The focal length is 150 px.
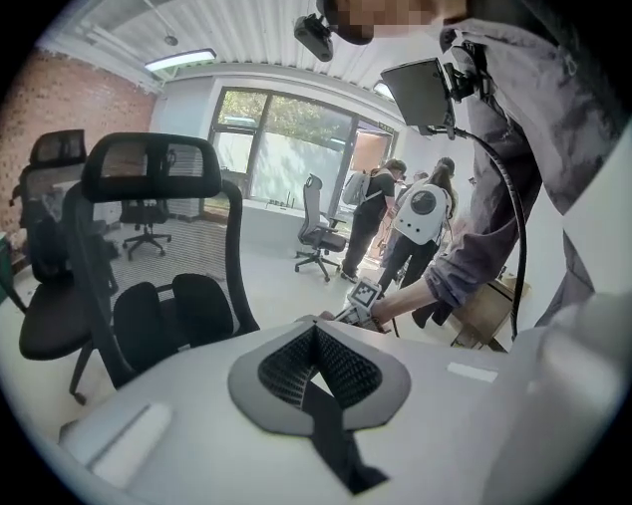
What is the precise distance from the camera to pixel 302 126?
7.397 feet

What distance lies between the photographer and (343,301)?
1526mm

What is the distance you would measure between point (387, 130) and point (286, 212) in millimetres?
2594

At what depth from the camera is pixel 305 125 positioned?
225.1 cm

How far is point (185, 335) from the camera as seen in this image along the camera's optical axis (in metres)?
0.291

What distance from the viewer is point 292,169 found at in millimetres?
2547

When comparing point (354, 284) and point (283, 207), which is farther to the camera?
point (283, 207)

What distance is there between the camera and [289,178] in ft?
8.531

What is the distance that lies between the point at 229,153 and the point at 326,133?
1.847 m

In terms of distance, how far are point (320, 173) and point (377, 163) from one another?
1185 millimetres

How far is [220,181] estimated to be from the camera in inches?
13.34

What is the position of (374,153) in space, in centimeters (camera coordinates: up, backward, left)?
(195.6, -255.3, -116.3)

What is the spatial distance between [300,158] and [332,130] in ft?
2.702

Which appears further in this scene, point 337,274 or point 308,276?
point 337,274

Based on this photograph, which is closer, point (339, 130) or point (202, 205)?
point (202, 205)

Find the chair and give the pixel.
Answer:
(160, 297)

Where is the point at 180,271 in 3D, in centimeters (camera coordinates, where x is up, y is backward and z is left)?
(-5.0, -30.5, 34.3)

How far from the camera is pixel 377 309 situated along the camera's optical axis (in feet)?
1.208
